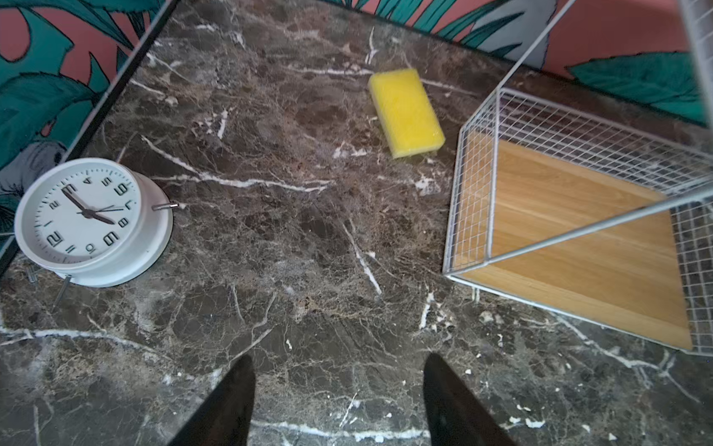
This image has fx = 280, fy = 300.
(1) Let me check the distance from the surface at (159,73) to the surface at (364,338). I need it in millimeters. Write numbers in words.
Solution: three hundred ninety-seven millimetres
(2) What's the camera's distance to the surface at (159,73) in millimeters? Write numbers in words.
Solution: three hundred forty-three millimetres
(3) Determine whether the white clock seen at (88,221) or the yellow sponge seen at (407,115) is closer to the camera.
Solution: the white clock
